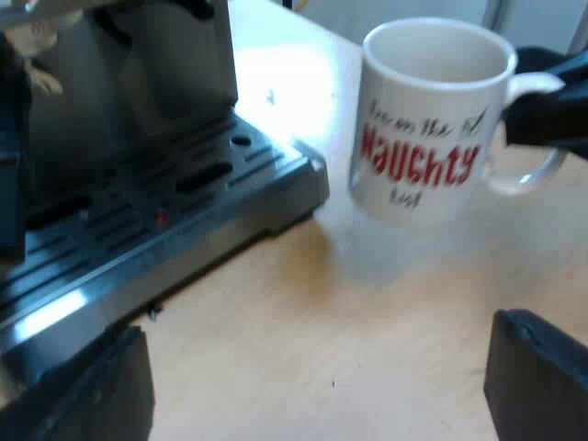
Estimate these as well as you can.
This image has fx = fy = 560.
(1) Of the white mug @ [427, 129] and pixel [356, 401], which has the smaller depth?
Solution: the white mug @ [427, 129]
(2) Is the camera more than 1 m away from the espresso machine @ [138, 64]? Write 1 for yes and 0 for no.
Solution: 0
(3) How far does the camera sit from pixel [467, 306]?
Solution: 46.3 cm
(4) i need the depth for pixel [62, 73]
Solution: 40.1 cm
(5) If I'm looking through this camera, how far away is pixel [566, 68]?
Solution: 31.5 cm
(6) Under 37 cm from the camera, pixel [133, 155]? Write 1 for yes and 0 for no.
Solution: 0
